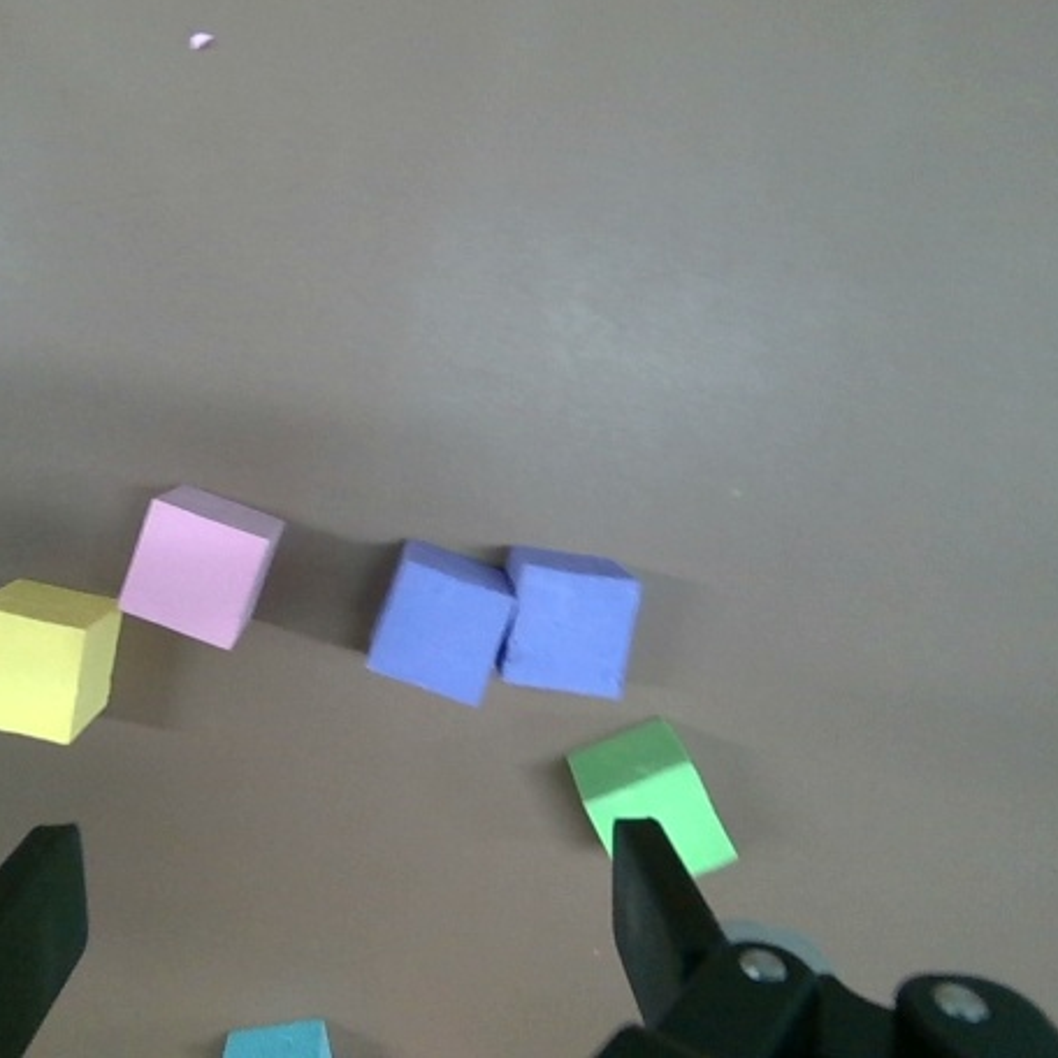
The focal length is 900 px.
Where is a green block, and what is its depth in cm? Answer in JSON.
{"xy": [653, 790], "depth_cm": 45.2}
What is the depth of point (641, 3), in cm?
45.3
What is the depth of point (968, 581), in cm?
49.2
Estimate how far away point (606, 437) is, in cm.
48.6
